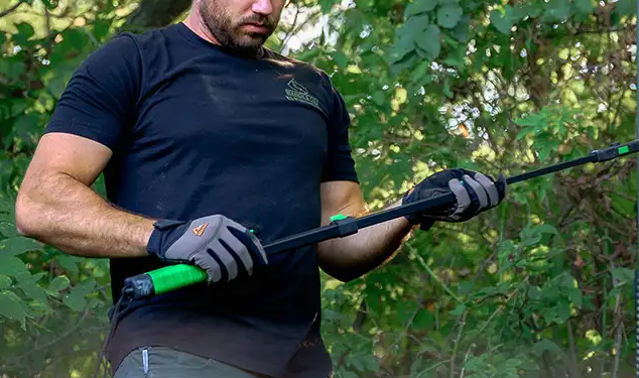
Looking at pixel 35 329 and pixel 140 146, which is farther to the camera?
pixel 35 329

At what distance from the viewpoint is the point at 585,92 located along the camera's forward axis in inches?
215

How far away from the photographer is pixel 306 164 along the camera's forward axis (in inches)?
123

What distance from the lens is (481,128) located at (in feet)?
17.9

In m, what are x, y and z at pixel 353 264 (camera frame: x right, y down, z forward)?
(0.08, 0.18, 3.35)

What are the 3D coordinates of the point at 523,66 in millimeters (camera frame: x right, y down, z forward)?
(799, -483, 5480)

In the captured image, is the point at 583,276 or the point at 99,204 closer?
the point at 99,204

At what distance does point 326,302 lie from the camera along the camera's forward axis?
211 inches

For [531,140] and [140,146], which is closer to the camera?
[140,146]

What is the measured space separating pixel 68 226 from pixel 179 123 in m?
0.33

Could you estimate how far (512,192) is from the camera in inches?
202

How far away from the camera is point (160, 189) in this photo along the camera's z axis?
2.98m

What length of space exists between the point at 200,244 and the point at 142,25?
11.1 feet

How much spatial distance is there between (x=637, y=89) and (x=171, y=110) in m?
2.14

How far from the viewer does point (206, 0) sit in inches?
124

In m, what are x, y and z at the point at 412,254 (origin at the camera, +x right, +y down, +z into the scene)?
(0.36, 0.25, 5.35)

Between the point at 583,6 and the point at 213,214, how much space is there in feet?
8.49

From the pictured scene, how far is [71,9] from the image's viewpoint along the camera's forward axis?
6099 millimetres

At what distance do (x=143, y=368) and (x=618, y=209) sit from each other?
3.00 m

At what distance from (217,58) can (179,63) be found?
89mm

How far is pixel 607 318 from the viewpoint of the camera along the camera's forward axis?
5.35 metres
